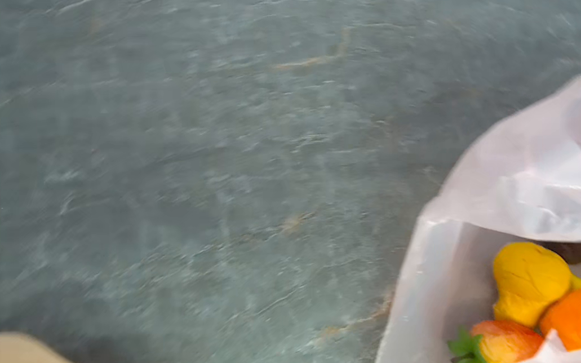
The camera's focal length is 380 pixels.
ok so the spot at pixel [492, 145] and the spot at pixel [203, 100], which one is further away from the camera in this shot the spot at pixel [203, 100]
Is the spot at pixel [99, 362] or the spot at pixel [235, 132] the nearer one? the spot at pixel [99, 362]
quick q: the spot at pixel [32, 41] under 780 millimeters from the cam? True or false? true
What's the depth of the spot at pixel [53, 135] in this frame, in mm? 380 millimeters
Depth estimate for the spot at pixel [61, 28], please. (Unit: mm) 427 millimeters
